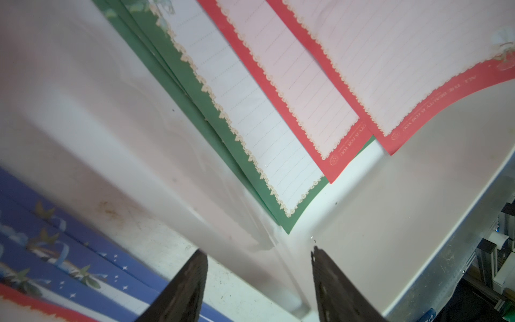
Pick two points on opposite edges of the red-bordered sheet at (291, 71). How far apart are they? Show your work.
True size ≈ 4.3 cm
Edge pixels: (264, 92), (312, 56)
Size in the image = sqrt((312 - 264)^2 + (92 - 56)^2) = 60 px
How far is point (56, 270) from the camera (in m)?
0.099
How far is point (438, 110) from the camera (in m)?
0.170
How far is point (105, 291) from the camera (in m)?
0.114
